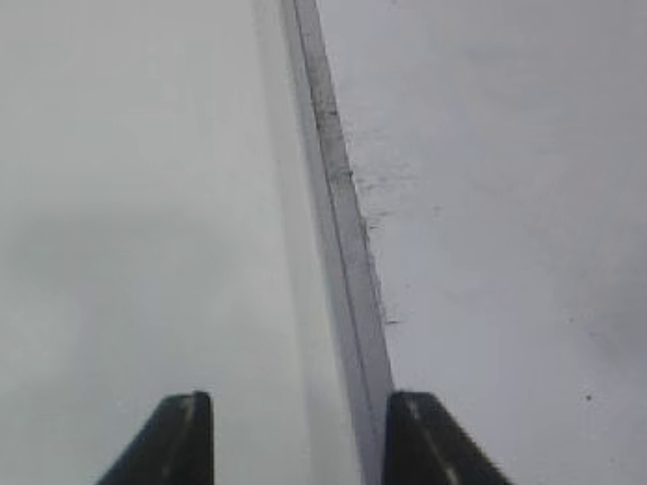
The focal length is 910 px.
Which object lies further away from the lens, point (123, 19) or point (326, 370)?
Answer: point (123, 19)
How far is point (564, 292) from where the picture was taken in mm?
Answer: 368
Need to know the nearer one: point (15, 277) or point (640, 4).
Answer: point (15, 277)
